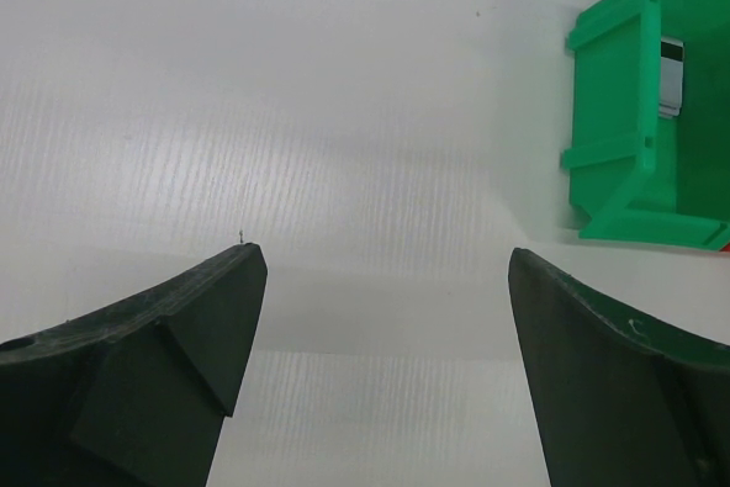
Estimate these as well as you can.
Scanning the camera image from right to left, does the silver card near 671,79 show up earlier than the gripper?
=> Yes.
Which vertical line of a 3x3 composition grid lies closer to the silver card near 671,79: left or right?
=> Right.
